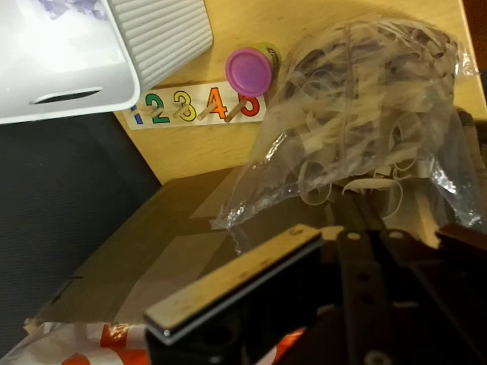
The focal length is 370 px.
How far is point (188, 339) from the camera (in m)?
0.083
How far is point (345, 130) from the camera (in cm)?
24.6
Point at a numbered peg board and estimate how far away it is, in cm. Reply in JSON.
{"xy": [189, 98], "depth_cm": 47.6}
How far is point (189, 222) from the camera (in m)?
0.420
